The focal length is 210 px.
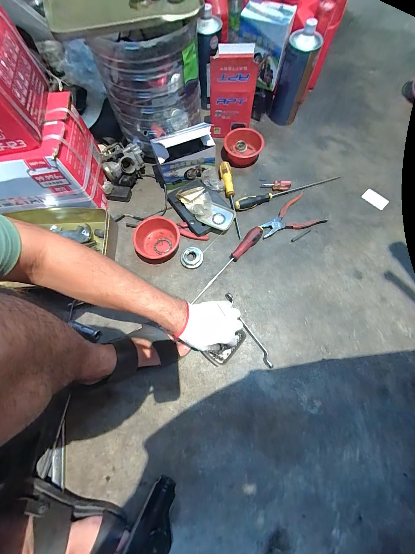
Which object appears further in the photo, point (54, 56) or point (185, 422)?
point (54, 56)

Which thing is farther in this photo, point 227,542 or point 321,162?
point 321,162

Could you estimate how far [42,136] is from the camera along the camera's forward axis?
0.443 meters

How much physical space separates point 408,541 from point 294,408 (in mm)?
280

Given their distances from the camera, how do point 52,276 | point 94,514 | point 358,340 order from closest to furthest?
1. point 52,276
2. point 94,514
3. point 358,340

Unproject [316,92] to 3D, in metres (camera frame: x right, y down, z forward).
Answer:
(0.401, -0.680, 0.781)

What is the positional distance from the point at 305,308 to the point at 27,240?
55.4 cm

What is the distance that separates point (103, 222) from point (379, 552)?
0.939m

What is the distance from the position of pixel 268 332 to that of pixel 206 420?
0.238 metres

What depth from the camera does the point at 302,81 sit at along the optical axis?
62.2 cm

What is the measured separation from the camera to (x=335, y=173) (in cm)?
67.4

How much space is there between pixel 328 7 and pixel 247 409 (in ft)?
3.296

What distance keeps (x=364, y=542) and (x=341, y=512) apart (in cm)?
5.3

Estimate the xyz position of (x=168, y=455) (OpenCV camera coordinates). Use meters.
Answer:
(-0.081, 0.372, 0.443)

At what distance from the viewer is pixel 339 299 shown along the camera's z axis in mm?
537

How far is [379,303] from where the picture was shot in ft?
1.748

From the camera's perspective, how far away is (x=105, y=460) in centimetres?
44.1

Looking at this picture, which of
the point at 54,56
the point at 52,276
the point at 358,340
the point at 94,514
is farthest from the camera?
the point at 54,56

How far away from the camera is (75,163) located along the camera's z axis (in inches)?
19.66

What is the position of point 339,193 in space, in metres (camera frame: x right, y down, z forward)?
(0.402, -0.255, 0.643)

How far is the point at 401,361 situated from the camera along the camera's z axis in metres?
0.490

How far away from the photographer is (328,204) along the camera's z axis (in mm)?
627
